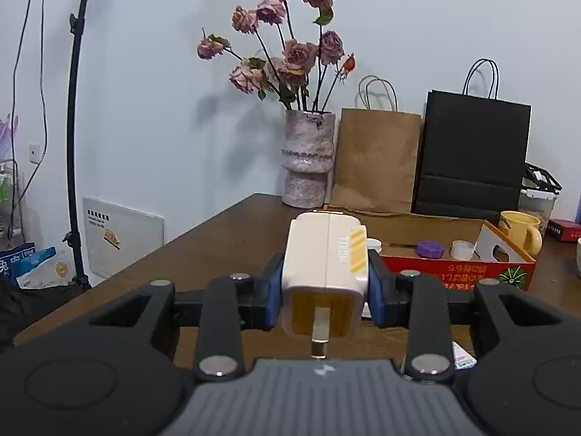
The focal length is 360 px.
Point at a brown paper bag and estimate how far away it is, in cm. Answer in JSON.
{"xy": [377, 145], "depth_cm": 88.8}
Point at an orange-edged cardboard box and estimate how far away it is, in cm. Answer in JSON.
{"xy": [442, 230], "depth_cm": 68.6}
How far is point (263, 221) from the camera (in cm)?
76.9
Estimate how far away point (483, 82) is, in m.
0.868
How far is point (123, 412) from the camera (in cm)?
4.1
